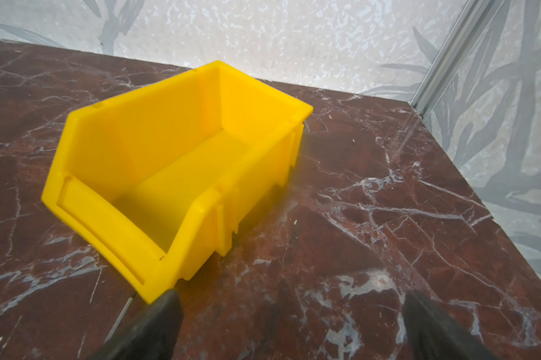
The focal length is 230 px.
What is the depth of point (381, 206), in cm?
25.5
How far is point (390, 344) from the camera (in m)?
0.17
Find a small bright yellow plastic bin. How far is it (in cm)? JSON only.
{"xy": [173, 154], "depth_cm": 23.8}
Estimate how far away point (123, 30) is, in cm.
38.7
